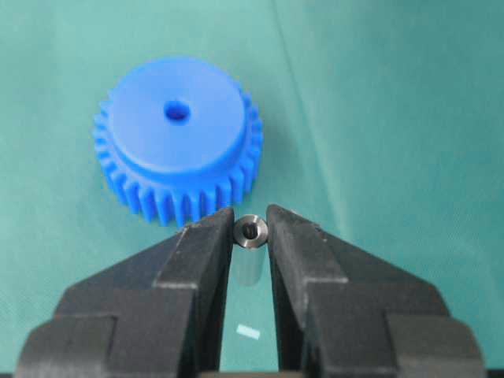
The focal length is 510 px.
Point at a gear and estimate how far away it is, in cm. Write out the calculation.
Pixel: (177, 133)
Endpoints: (103, 171), (255, 106)
Size in pixels = √((255 - 103)² + (171 - 106)²) = 165 px
Actual size ≈ 7.8 cm
Distance = focal length × actual size / size in pixels = 510 × 7.8 / 165 = 24.1 cm
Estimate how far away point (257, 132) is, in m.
0.24
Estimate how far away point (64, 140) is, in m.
0.30
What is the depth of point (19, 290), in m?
0.26
